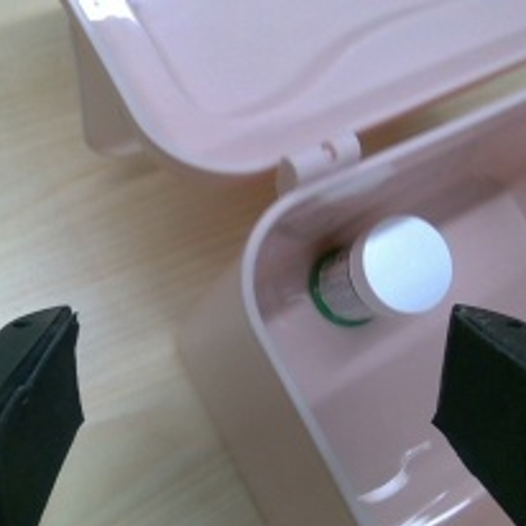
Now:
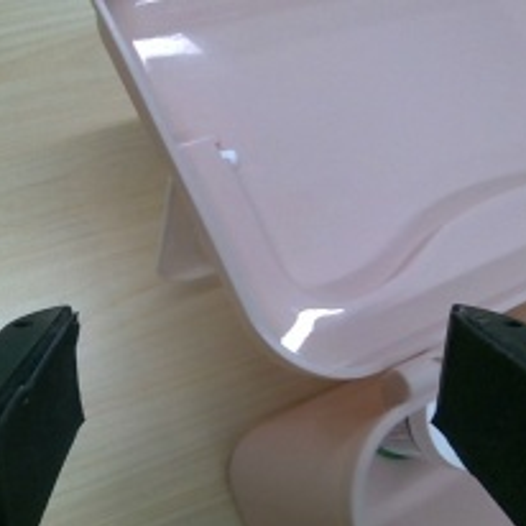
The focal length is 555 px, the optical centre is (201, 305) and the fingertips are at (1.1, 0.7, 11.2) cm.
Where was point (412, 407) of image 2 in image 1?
[303, 193]
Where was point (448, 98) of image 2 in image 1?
out of view
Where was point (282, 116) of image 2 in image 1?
out of view
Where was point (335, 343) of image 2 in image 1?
[236, 153]
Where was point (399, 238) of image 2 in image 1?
[307, 66]
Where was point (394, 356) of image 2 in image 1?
[291, 150]
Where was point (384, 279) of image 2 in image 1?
[287, 98]
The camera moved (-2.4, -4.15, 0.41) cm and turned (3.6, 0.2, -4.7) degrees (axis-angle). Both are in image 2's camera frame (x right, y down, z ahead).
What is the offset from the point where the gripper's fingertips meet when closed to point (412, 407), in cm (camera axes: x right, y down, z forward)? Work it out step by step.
Same point in image 1: (303, 193)
Lens distortion: small
Without the rotation = (303, 193) rotated by (-3.6, -0.2, 4.7) degrees = (307, 237)
Shift in y = 237 − 407 = -170 px
Pixels from centre = 237 − 305 = -68 px
Depth = (focal length × move down − pixels from centre × move ahead) ÷ shift = (555 × (-4.15) − (-68) × 0.41) ÷ (-170) = (-2303.25 − (-27.88)) ÷ (-170) = -2275.37 ÷ (-170) = 13.4 cm
Right of the camera = (x − centre x) × depth ÷ focal length = (412 − 201) × 13.4 ÷ 555 = 5.1 cm
Down from the camera = (y − centre y) × depth ÷ focal length = (407 − 305) × 13.4 ÷ 555 = 2.5 cm
Offset = (right, down, depth) − fingertips = (5.1, 2.5, 13.4) − (1.1, 0.7, 11.2) = (4.0, 1.8, 2.2) cm
Is that point where the fingertips would close? no
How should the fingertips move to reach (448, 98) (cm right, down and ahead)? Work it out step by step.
Same point in image 1: out of view, so can't triangulate
Depth ≈ 20.3 cm
Right of the camera = (x − centre x) × depth ÷ focal length = (448 − 201) × 20.3 ÷ 555 = 9.0 cm
Down from the camera = (y − centre y) × depth ÷ focal length = (98 − 305) × 20.3 ÷ 555 = -7.6 cm
Offset = (right, down, depth) − fingertips = (9.0, -7.6, 20.3) − (1.1, 0.7, 11.2) = (7.9, -8.3, 9.1) cm
Is that point where the fingertips would close? no
